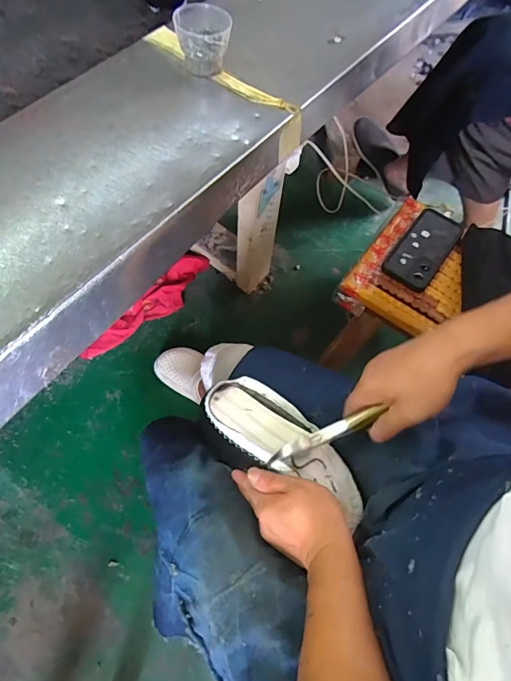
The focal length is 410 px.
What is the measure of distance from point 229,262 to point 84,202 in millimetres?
711

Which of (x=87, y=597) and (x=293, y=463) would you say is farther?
(x=87, y=597)

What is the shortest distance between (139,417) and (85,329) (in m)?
0.686

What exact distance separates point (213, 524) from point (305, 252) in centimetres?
97.1

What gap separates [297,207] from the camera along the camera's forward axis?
1443 millimetres

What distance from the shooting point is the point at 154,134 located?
1.442 ft

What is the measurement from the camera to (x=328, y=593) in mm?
326

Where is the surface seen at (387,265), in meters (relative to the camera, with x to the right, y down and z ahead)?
(0.218, -0.124, 0.671)

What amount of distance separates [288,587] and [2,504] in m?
0.822

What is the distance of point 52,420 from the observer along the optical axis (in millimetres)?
993

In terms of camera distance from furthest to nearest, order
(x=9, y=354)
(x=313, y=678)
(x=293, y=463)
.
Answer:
(x=293, y=463) > (x=9, y=354) > (x=313, y=678)

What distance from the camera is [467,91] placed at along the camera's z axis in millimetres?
813

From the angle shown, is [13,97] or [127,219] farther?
[13,97]

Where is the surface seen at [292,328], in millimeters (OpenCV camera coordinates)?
(106, -34, 1163)

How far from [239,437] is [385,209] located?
1097 mm

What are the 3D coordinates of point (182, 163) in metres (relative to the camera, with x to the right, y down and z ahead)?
(-0.077, -0.186, 0.426)

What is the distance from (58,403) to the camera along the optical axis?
3.317 feet

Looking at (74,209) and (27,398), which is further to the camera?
(74,209)

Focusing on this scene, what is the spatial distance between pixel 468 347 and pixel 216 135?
33.4 centimetres

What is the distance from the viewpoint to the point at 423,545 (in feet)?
1.003

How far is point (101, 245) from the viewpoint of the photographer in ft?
1.254

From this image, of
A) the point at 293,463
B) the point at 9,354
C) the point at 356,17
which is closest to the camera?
the point at 9,354

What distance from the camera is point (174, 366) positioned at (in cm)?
100.2
